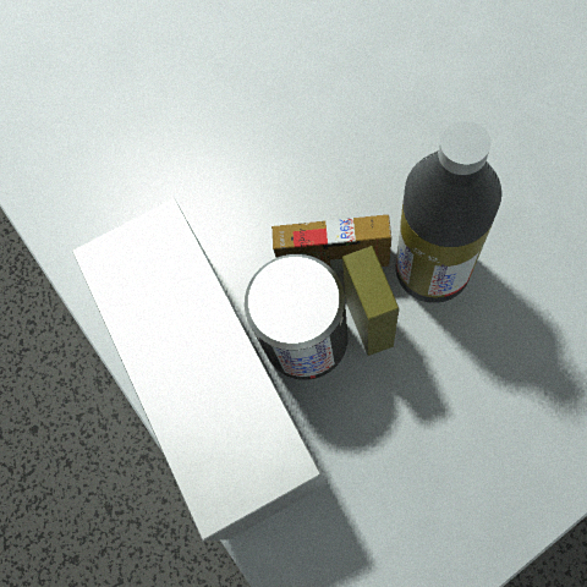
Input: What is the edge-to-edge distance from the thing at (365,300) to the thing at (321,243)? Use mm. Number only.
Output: 24
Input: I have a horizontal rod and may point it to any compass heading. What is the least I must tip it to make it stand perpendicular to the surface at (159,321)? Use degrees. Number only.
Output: 90
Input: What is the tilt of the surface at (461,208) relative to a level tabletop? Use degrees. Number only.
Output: 64
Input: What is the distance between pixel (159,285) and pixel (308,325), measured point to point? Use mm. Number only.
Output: 122
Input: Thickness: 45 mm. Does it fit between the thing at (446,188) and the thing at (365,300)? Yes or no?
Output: no
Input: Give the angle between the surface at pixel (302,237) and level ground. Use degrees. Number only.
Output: 0
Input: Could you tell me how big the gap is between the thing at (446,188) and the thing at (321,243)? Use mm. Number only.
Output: 6
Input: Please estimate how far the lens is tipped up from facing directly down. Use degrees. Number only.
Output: 20
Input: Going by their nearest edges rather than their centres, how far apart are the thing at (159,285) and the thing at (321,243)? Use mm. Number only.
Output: 51
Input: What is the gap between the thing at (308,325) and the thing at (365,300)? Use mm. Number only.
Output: 8
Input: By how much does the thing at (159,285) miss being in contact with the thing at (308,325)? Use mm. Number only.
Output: 5
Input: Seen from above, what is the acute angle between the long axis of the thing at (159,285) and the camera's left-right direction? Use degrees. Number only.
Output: 62
